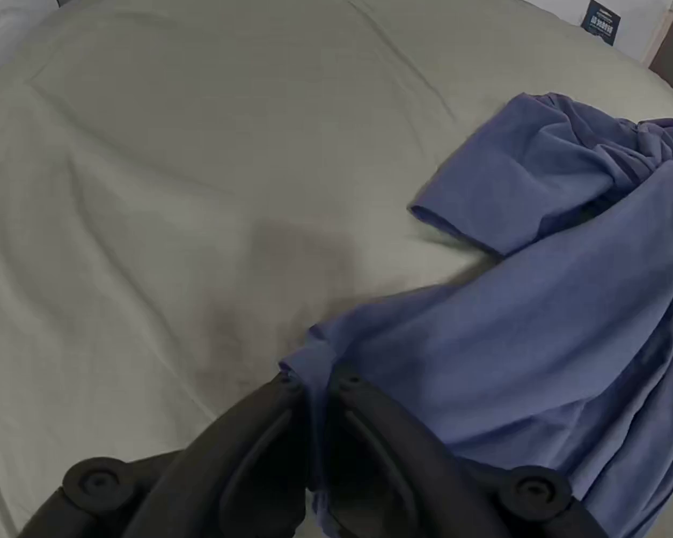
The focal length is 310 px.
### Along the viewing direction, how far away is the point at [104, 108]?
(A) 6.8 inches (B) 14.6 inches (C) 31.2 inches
(A)

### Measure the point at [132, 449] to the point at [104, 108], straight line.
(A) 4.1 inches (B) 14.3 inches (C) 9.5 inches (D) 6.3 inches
(C)

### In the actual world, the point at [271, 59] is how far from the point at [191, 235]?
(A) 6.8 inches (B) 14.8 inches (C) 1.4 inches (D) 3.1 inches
(A)

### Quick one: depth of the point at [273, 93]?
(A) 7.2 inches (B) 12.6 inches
(A)

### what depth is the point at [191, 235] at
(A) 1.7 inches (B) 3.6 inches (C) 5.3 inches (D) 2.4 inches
(C)

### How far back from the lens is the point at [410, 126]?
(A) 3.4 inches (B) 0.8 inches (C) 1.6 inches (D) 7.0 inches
(D)

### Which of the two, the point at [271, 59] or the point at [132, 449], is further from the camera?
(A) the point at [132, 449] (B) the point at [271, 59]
(B)

